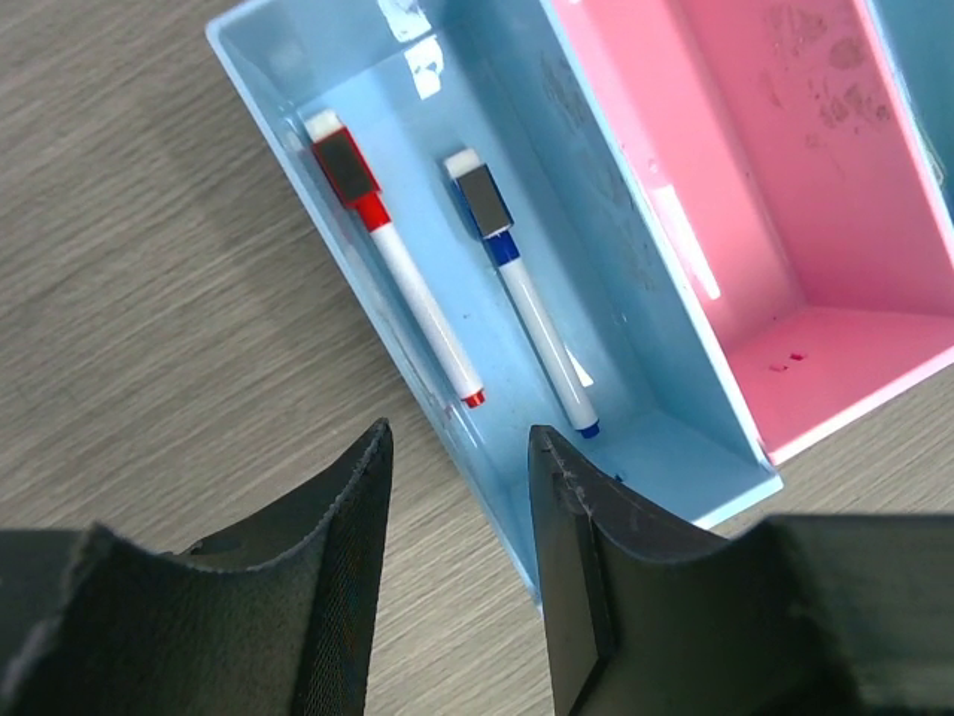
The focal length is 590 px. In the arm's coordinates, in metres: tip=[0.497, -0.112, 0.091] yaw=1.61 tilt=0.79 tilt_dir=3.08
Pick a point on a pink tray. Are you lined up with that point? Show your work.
Pink tray: pixel (760, 120)
Going straight down, the gripper lands at: (457, 415)
Offset right in the image ≈ 0.107 m
Offset up in the image ≈ 0.097 m
Image right, in the arm's axes = (cos(yaw), sin(yaw)) = (cos(1.61), sin(1.61)) = (-0.039, 0.999)
Image up, in the arm's axes = (-sin(yaw), cos(yaw)) = (-0.999, -0.039)
Move = offset right × image right + offset up × image up = 0.107 × (-0.039, 0.999) + 0.097 × (-0.999, -0.039) = (-0.101, 0.103) m
Target = tip + move = (0.497, -0.112) + (-0.101, 0.103) = (0.396, -0.009) m
Distance to move = √((-0.101)² + 0.103²) = 0.144 m
Lined up (within 0.02 m)? 0.144 ≥ 0.02, so no
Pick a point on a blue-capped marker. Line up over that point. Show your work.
Blue-capped marker: pixel (468, 172)
Going straight down, the gripper lands at: (457, 415)
Offset right in the image ≈ 0.006 m
Offset up in the image ≈ 0.077 m
Image right, in the arm's axes = (cos(yaw), sin(yaw)) = (cos(1.61), sin(1.61)) = (-0.039, 0.999)
Image up, in the arm's axes = (-sin(yaw), cos(yaw)) = (-0.999, -0.039)
Move = offset right × image right + offset up × image up = 0.006 × (-0.039, 0.999) + 0.077 × (-0.999, -0.039) = (-0.077, 0.003) m
Target = tip + move = (0.497, -0.112) + (-0.077, 0.003) = (0.420, -0.109) m
Distance to move = √((-0.077)² + 0.003²) = 0.077 m
Lined up already (within 0.02 m)? 0.077 ≥ 0.02, so no
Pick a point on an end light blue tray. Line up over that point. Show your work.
End light blue tray: pixel (428, 81)
Going straight down, the gripper lands at: (457, 415)
Offset right in the image ≈ -0.007 m
Offset up in the image ≈ 0.109 m
Image right, in the arm's axes = (cos(yaw), sin(yaw)) = (cos(1.61), sin(1.61)) = (-0.039, 0.999)
Image up, in the arm's axes = (-sin(yaw), cos(yaw)) = (-0.999, -0.039)
Move = offset right × image right + offset up × image up = -0.007 × (-0.039, 0.999) + 0.109 × (-0.999, -0.039) = (-0.109, -0.011) m
Target = tip + move = (0.497, -0.112) + (-0.109, -0.011) = (0.388, -0.123) m
Distance to move = √((-0.109)² + (-0.011)²) = 0.110 m
Lined up already (within 0.02 m)? 0.110 ≥ 0.02, so no
